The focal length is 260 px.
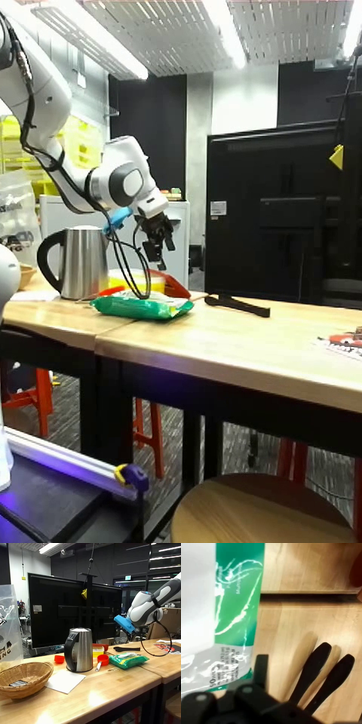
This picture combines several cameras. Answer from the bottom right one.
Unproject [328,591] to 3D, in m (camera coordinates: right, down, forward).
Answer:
(0.070, -0.051, 0.314)

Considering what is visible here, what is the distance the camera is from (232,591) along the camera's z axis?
21.6 centimetres

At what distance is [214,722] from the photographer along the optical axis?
0.354 ft

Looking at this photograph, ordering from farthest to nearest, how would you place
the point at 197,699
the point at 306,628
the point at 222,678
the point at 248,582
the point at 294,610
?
the point at 306,628, the point at 294,610, the point at 222,678, the point at 248,582, the point at 197,699

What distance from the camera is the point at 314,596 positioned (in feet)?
1.058

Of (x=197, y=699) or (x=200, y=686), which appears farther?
(x=200, y=686)

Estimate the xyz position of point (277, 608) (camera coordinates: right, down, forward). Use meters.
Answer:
(0.007, -0.028, 0.290)

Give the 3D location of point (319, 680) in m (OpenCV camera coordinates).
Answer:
(0.072, 0.070, 0.379)

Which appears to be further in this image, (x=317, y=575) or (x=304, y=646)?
(x=304, y=646)

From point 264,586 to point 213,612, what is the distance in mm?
79

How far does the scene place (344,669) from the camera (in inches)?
14.71

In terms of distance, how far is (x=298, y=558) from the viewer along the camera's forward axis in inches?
10.78

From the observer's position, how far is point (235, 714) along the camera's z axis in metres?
0.112

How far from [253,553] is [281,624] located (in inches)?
4.28

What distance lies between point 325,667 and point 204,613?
22.5 cm

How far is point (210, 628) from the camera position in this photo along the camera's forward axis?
0.214 metres

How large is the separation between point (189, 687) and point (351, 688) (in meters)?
0.298

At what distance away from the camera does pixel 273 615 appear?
29.1cm

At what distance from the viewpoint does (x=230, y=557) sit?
0.661ft

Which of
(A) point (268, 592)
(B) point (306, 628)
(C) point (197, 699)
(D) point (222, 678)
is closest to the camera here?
(C) point (197, 699)

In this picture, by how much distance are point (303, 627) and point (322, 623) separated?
30 mm

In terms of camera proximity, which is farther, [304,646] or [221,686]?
[304,646]

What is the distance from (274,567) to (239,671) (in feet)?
0.363
